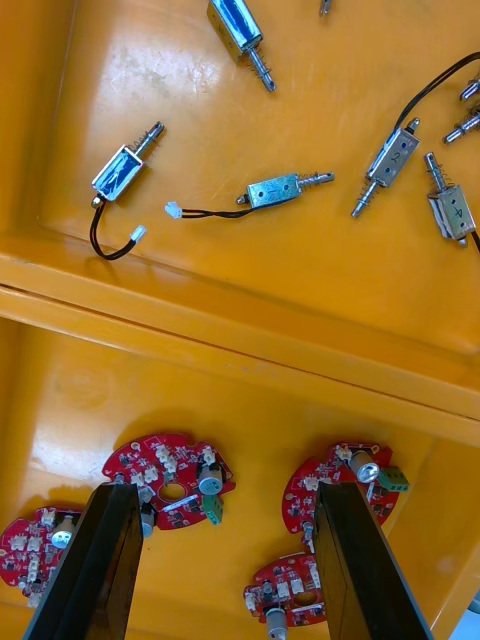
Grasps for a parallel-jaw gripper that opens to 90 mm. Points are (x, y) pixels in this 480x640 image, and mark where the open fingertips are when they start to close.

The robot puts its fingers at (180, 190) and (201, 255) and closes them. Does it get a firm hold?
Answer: No

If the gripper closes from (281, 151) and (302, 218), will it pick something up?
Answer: Yes

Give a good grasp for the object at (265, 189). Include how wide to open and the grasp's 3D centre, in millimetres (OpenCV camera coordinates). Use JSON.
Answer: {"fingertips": [[253, 164], [273, 224]], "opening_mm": 37, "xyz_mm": [20, -69, 234]}

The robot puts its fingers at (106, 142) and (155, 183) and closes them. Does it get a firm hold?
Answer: Yes

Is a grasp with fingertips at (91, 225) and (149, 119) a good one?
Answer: No

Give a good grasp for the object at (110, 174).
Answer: [[96, 154], [147, 197]]

